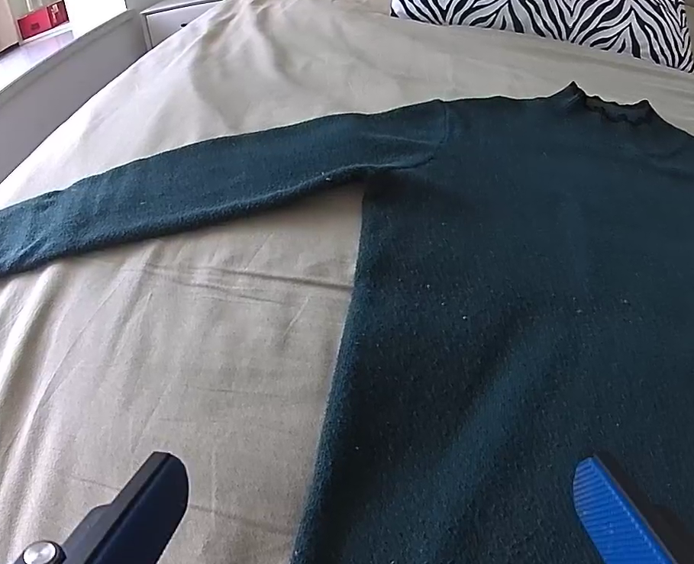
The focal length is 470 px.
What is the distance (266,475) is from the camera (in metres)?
0.20

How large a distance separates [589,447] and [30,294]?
1.225ft

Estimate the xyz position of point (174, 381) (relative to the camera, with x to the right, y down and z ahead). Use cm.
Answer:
(-9.4, 5.3, 23.9)

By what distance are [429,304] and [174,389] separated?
14.8cm

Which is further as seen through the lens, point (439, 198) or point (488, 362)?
point (439, 198)

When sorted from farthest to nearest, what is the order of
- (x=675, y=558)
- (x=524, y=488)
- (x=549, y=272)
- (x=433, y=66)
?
(x=433, y=66), (x=549, y=272), (x=524, y=488), (x=675, y=558)

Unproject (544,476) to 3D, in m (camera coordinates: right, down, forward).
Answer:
(0.088, 0.087, 0.184)

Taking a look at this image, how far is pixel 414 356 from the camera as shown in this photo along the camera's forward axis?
0.775ft

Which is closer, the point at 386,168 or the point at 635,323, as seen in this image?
the point at 635,323

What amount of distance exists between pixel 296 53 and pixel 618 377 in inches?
23.19

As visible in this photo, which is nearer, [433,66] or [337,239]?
[337,239]

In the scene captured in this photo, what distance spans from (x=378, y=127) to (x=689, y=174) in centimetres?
30.7

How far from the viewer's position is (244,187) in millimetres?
352

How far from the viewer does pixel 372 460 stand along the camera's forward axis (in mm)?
201

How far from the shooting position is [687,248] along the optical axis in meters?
0.29

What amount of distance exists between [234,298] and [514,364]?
16.6cm

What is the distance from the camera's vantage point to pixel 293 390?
0.763ft

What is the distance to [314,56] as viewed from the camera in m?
0.60

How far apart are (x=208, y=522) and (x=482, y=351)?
16.2 centimetres

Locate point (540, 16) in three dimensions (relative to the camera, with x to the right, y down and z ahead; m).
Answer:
(0.333, -0.482, 0.691)

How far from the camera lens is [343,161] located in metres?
0.36

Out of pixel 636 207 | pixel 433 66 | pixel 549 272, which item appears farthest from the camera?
pixel 433 66

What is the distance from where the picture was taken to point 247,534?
0.601 feet
